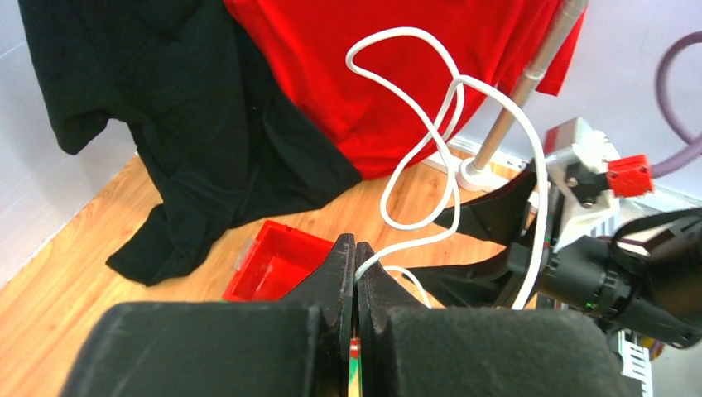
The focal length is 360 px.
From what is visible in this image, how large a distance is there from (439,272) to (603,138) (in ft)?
0.495

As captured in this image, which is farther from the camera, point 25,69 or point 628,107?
point 628,107

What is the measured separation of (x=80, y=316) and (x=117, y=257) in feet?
0.279

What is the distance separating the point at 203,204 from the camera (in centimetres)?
49.7

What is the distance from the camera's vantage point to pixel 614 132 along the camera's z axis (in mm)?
630

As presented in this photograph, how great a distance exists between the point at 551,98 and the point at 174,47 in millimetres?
588

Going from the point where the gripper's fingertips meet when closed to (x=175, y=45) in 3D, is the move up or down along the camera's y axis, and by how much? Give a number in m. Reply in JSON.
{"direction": "up", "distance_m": 0.188}

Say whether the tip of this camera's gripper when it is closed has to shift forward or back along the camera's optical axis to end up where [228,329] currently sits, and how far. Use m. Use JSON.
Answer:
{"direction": "back", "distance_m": 0.116}

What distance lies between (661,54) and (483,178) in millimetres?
300

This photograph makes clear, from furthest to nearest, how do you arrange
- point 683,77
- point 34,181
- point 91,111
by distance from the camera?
1. point 683,77
2. point 34,181
3. point 91,111

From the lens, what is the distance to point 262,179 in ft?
1.960

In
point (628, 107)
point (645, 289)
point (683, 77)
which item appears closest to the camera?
point (645, 289)

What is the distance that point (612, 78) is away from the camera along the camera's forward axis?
0.559 metres

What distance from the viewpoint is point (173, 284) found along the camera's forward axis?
50.3cm

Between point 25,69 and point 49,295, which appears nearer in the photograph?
point 25,69

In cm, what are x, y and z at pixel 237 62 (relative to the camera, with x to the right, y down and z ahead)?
(-15.0, -17.4, 44.3)

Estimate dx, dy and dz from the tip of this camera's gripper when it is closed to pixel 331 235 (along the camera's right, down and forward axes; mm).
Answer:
(-40, 34, 420)

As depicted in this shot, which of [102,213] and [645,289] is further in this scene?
[102,213]

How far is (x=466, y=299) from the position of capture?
292 millimetres

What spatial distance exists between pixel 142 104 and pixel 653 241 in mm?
490

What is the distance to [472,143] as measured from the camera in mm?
732

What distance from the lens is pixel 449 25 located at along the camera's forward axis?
0.462 meters

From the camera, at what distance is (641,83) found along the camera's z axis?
55.0 cm

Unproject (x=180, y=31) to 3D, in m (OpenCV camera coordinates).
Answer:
(-0.187, -0.181, 0.375)

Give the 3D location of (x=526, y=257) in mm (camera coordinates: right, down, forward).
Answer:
(110, 36, 232)

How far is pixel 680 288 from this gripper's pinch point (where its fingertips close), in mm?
201

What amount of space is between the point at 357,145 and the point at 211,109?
0.255m
